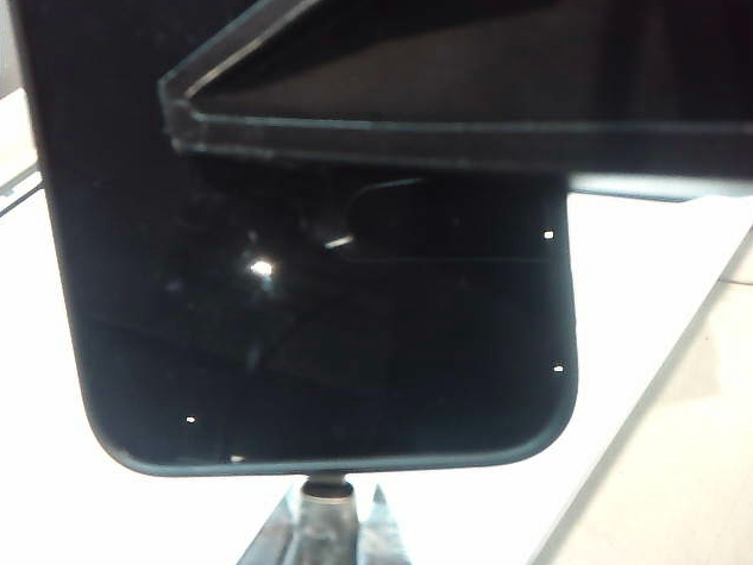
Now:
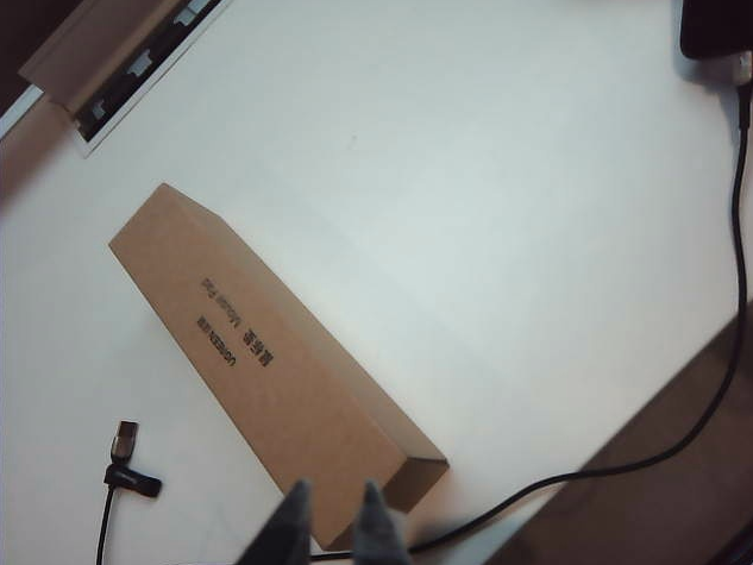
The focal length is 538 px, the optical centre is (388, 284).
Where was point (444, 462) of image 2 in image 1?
out of view
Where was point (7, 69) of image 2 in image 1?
out of view
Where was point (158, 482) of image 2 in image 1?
out of view
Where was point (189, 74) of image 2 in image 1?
out of view
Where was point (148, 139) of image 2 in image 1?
out of view
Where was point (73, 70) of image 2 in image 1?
out of view
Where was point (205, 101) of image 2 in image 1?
out of view
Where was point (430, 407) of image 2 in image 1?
out of view
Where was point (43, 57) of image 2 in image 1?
out of view
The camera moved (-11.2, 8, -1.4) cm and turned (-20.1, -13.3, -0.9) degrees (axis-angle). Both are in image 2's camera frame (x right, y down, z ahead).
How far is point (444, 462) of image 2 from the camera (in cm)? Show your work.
In image 1: out of view, so can't triangulate
Estimated depth ≈ 32.6 cm
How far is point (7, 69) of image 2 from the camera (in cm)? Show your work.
In image 1: out of view, so can't triangulate
Estimated depth ≈ 60.3 cm
